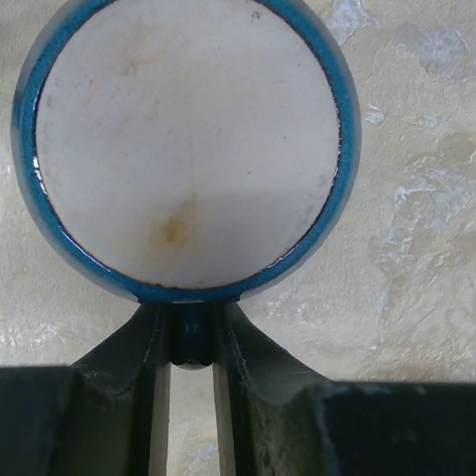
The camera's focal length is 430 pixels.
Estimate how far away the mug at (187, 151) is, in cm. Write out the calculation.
Real size ≈ 8.8 cm
Endpoints: (14, 151), (358, 151)
Apparent size = 358 - 14 = 344 px
Distance from the camera = focal length · real size / apparent size = 430 · 8.8 / 344 = 11.0 cm
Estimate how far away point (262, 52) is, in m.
0.103
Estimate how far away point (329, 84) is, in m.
0.107
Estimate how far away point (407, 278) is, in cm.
16.7
